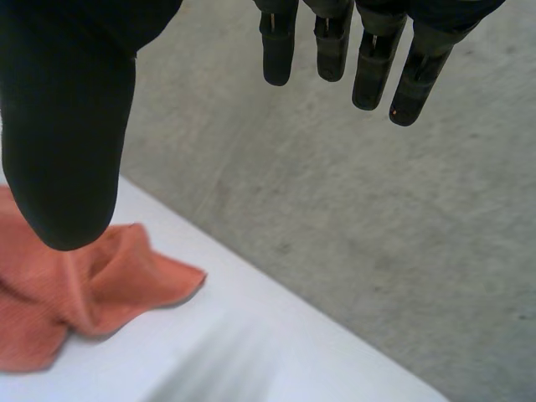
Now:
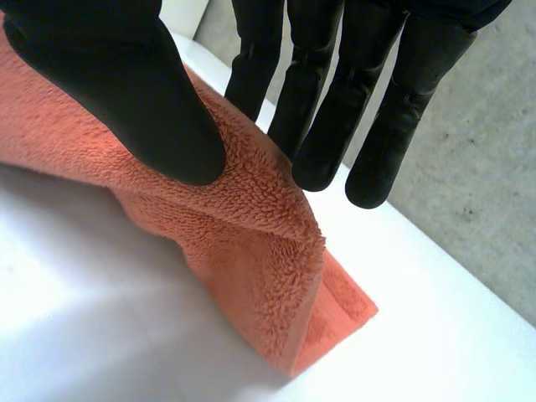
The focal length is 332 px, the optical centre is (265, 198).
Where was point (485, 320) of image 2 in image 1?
[300, 331]
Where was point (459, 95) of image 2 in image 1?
[261, 157]
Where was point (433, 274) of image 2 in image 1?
[260, 304]
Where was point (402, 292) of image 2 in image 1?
[229, 330]
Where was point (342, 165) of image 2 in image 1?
[184, 221]
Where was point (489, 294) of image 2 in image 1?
[307, 308]
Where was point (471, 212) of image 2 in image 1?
[285, 246]
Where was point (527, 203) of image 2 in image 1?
[318, 233]
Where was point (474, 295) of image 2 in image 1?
[294, 312]
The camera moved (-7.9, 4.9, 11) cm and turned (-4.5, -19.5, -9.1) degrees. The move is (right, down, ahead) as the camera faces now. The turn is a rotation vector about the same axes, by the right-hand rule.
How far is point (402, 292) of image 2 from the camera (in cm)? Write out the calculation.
Same point in image 1: (229, 330)
Lens distortion: small
Corrected for the turn = (229, 330) rotated by (4.5, 19.5, 9.1) degrees = (324, 304)
Parallax in x = 324 - 402 = -78 px
Pixels from centre = 324 - 265 = 59 px
Depth = (focal length · move right - pixels from centre · move ahead) / parallax = (332 · (-7.9) - 59 · 11) / (-78) = (-2622.8 - 649) / (-78) = -3271.8 / (-78) = 41.9 cm
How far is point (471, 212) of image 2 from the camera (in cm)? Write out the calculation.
Same point in image 1: (285, 246)
Lens distortion: small
Corrected for the turn = (285, 246) rotated by (4.5, 19.5, 9.1) degrees = (398, 234)
Parallax in x = 398 - 471 = -73 px
Pixels from centre = 398 - 265 = 133 px
Depth = (focal length · move right - pixels from centre · move ahead) / parallax = (332 · (-7.9) - 133 · 11) / (-73) = (-2622.8 - 1463) / (-73) = -4085.8 / (-73) = 56.0 cm
